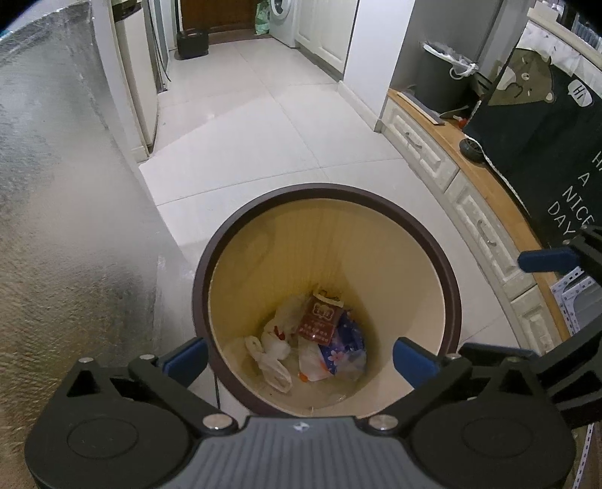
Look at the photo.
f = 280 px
### I want to know how far the surface at [406, 195] is from the camera.
1042 millimeters.

### Find the depth of the surface at [406, 78].
963 millimeters.

### Calculate the distance from the surface at [406, 195] to the surface at [406, 78].
566 millimeters.

### For the log: distance between the surface at [511, 202] and the surface at [119, 152]?
1082 millimeters.

### When you look at this picture and think about how far things are from the camera, which would you say is nearer, the surface at [119, 152] or the surface at [511, 202]?
The surface at [119, 152].

### Depth of the surface at [399, 280] from the viewer?
341 millimeters.

### Which has the larger depth value, the surface at [381, 233] or the surface at [124, 110]?
The surface at [124, 110].

